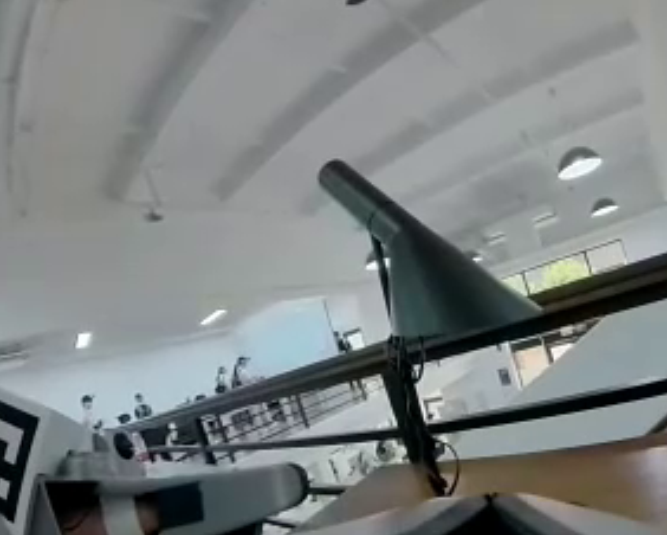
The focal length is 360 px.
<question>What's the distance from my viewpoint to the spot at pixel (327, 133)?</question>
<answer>4.851 metres, roughly.</answer>
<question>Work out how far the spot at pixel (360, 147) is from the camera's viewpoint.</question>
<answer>Around 5.313 metres.</answer>
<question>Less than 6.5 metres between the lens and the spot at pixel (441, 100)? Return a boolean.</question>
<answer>true</answer>
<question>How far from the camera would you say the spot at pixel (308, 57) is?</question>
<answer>That's 3.657 metres.</answer>
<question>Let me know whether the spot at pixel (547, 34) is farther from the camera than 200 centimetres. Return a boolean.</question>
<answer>true</answer>
